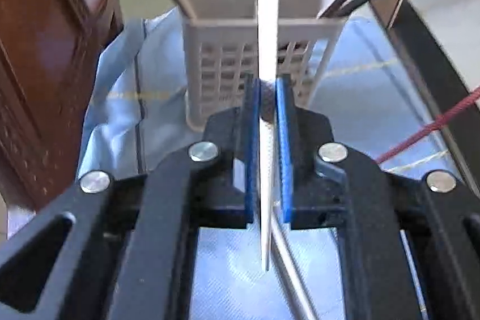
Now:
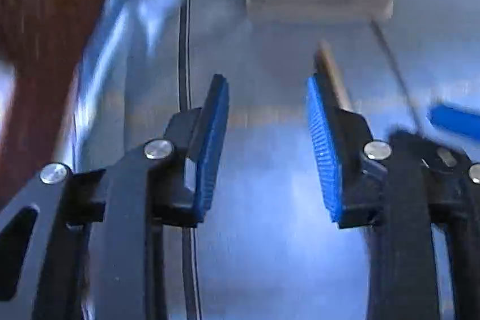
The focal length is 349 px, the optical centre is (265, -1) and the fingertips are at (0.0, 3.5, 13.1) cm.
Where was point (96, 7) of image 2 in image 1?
[76, 148]
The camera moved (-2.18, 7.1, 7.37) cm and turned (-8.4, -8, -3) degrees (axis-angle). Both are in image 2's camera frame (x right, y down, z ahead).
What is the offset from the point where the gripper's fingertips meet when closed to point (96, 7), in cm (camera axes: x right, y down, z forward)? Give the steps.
Same point in image 1: (76, 148)
Lens distortion: too large to triangulate
Depth by eye ≈ 19.4 cm
Right of the camera ≈ -10.2 cm
Down from the camera ≈ 0.4 cm
From the fingertips = (right, down, depth) − fingertips = (-10.2, 0.4, 19.4) − (0.0, 3.5, 13.1) = (-10.2, -3.1, 6.3) cm
Between the fingers? no
